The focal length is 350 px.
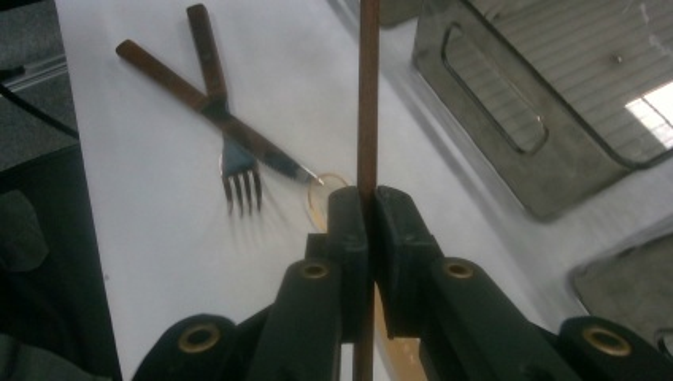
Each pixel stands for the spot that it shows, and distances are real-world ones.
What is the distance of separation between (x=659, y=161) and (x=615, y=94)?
13.0cm

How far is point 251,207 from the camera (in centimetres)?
21.9

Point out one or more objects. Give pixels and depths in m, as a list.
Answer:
- chopstick [367,96]: 0.086 m

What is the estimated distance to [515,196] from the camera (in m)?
0.213

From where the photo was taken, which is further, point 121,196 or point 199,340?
point 121,196

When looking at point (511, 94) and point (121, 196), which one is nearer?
point (511, 94)

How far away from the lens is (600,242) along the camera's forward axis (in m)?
0.200

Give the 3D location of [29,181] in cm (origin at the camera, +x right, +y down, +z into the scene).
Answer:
(-31.9, -0.9, 35.6)

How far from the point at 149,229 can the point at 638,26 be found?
14.90 inches

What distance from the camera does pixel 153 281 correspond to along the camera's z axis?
0.203m

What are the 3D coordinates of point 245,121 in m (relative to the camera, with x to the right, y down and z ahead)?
(-0.065, -0.049, 0.246)

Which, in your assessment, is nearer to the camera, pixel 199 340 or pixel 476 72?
pixel 199 340

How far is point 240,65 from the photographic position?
26.6 cm

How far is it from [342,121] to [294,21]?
107 mm

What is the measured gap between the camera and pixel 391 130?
0.237 meters

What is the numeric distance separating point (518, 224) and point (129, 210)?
0.244 meters

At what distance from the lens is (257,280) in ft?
0.658

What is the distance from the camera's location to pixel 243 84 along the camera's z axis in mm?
259
